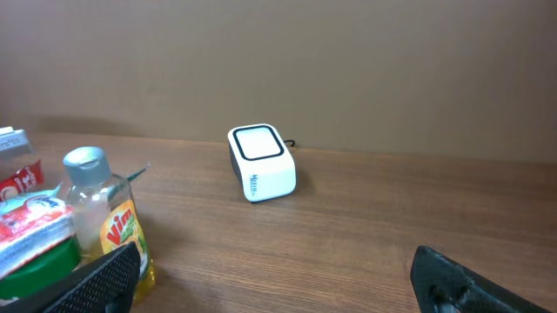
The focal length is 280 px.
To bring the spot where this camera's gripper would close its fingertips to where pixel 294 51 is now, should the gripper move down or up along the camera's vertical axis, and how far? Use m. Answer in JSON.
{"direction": "up", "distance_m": 0.238}

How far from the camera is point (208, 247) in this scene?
1.188 feet

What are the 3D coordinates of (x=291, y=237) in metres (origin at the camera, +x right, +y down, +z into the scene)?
(0.021, 0.109, 0.375)

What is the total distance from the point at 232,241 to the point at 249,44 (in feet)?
1.261

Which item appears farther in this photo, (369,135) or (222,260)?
(369,135)

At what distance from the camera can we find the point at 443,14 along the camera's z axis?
471mm

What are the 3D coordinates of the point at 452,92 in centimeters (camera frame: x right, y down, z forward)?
(33.0, -11.8, 52.1)

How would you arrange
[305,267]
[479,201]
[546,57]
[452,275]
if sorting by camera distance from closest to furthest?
[452,275]
[305,267]
[479,201]
[546,57]

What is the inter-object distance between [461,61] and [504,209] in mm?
260

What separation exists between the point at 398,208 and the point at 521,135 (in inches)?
12.66

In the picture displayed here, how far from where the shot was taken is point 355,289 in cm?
30.1

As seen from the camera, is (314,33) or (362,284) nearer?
(362,284)

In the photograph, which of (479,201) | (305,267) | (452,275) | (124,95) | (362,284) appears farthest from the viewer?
(124,95)

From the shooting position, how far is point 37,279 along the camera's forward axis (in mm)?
225

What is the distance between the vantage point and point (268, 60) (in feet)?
1.862

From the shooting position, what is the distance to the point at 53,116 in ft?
2.476

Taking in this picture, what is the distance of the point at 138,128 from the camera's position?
712 mm

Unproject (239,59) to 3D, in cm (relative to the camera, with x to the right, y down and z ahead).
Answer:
(-7.4, -19.8, 57.9)

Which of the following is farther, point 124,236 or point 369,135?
point 369,135

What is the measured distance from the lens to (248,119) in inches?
25.06

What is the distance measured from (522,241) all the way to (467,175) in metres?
0.172

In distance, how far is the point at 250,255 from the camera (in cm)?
34.8

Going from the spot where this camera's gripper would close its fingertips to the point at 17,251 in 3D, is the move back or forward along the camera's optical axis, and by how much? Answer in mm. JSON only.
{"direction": "forward", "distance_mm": 125}

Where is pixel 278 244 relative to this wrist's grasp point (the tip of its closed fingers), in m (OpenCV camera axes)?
(0.003, 0.080, 0.268)

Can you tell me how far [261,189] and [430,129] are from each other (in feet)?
1.203

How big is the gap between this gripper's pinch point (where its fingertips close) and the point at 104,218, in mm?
214

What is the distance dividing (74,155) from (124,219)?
0.070m
